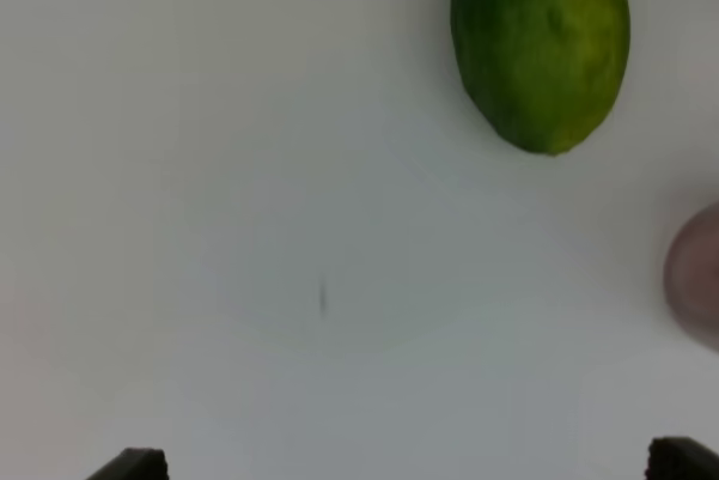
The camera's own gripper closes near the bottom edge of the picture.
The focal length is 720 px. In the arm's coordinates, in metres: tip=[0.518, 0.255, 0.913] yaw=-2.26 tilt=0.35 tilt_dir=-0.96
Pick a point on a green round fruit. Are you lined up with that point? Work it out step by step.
Green round fruit: at (541, 62)
Going straight down, the gripper lands at: (354, 335)
Error right in the image: about 0.059 m
Error up in the image: about 0.097 m
Image right, in the arm's axes = (cos(yaw), sin(yaw)) = (cos(-2.26), sin(-2.26)) = (-0.636, -0.772)
Image up, in the arm's axes = (-sin(yaw), cos(yaw)) = (0.772, -0.636)
Move = error right * image right + error up * image up = 0.059 * (-0.636, -0.772) + 0.097 * (0.772, -0.636) = (0.037, -0.107) m
New position = tip + move = (0.518, 0.255) + (0.037, -0.107) = (0.555, 0.148) m
Distance to move = sqrt(0.037^2 + (-0.107)^2) = 0.113 m
Lined up (within 0.02 m)? 0.113 >= 0.02, so no
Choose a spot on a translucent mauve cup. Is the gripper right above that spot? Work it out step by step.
Translucent mauve cup: at (718, 278)
Going straight down, the gripper lands at: (354, 335)
Error right in the image: about 0.130 m
Error up in the image: about 0.024 m
Image right, in the arm's axes = (cos(yaw), sin(yaw)) = (cos(-2.26), sin(-2.26)) = (-0.636, -0.772)
Image up, in the arm's axes = (-sin(yaw), cos(yaw)) = (0.772, -0.636)
Move = error right * image right + error up * image up = 0.130 * (-0.636, -0.772) + 0.024 * (0.772, -0.636) = (-0.064, -0.116) m
New position = tip + move = (0.518, 0.255) + (-0.064, -0.116) = (0.454, 0.139) m
Distance to move = sqrt((-0.064)^2 + (-0.116)^2) = 0.132 m
Lined up (within 0.02 m)? 0.132 >= 0.02, so no
